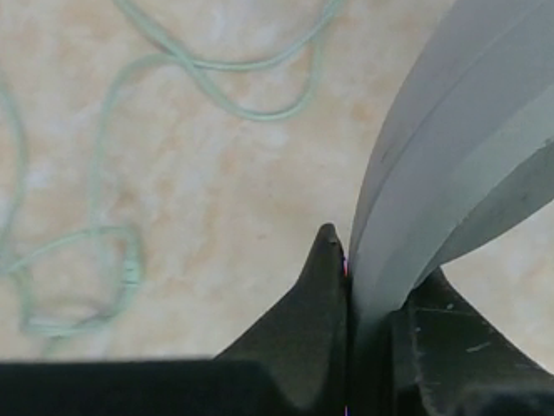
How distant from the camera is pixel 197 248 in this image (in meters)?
0.462

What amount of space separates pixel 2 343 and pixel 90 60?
0.183 metres

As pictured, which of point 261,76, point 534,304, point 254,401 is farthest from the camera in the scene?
point 261,76

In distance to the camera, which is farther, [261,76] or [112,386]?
[261,76]

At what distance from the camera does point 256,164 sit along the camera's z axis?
0.458 metres

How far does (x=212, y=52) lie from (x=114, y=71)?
6.4 centimetres

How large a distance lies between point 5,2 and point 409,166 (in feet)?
1.479

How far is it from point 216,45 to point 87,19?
8.5cm

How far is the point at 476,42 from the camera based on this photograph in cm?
9.3

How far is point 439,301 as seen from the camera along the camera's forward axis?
0.103 m

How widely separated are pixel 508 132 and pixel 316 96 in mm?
376

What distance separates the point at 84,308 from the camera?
1.545ft

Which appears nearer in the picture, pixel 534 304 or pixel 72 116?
pixel 534 304

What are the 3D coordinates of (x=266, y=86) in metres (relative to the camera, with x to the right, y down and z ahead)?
(-0.005, -0.078, 0.459)

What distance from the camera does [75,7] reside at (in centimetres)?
47.8

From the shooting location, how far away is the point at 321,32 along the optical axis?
0.455 meters

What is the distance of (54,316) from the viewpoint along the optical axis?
18.64 inches

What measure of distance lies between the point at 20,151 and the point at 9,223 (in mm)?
45

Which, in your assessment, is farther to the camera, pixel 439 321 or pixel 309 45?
pixel 309 45

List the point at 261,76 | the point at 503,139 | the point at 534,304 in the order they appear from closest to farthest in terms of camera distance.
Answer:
the point at 503,139 < the point at 534,304 < the point at 261,76

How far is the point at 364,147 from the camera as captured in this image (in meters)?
0.448

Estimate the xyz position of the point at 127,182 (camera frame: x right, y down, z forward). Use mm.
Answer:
(-91, -17, 470)

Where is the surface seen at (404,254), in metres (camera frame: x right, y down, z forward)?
(0.018, 0.006, 0.098)
